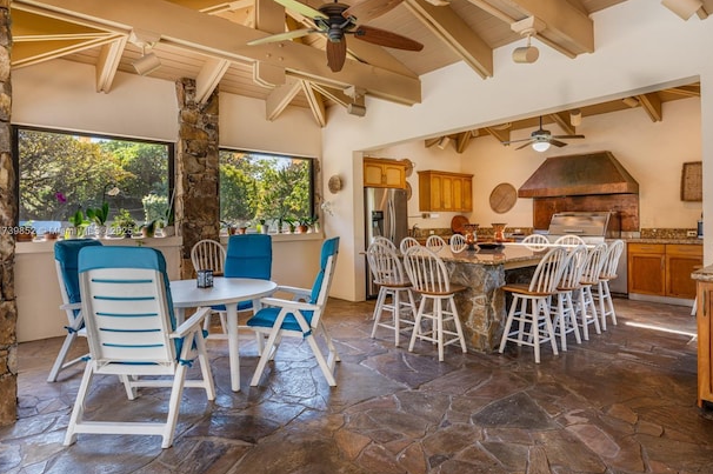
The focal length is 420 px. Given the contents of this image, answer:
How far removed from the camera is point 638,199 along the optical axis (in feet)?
21.4

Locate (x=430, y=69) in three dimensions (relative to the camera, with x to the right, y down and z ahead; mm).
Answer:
(881, -2002, 4962)

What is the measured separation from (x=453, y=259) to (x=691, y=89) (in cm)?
453

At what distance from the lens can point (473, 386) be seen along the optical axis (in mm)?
3043

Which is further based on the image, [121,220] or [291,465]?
[121,220]

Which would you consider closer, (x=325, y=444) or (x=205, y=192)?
(x=325, y=444)

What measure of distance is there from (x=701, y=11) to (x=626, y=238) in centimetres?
412

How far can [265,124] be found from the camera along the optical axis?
614 centimetres

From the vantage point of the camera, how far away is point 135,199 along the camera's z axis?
512 centimetres

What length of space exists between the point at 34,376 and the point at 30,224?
1.86m

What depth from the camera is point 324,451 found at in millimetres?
2223

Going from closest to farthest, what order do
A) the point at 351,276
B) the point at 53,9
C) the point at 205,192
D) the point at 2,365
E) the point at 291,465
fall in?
the point at 291,465, the point at 2,365, the point at 53,9, the point at 205,192, the point at 351,276

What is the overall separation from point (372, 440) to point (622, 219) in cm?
620

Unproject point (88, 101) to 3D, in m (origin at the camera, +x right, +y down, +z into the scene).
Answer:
(-3.01, -1.52, 4.69)

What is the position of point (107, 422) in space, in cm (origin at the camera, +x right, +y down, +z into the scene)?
(-142, 106, 239)

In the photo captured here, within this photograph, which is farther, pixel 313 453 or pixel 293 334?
pixel 293 334

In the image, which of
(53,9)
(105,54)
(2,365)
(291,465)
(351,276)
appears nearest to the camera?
(291,465)

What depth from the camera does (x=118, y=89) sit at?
4.89 m

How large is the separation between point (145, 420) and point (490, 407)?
2.16 m

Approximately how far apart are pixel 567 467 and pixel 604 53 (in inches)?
130

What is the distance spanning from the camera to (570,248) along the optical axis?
443 cm

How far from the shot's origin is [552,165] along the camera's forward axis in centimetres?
724

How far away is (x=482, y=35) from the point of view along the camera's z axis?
4.19m
